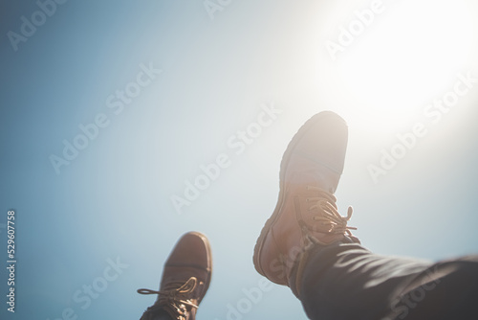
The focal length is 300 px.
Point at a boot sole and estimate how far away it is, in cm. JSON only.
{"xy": [281, 182], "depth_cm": 49.8}
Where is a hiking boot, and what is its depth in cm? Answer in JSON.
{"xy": [305, 201], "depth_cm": 41.9}
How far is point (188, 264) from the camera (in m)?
0.559
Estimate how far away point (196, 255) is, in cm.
57.0
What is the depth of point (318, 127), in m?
0.535
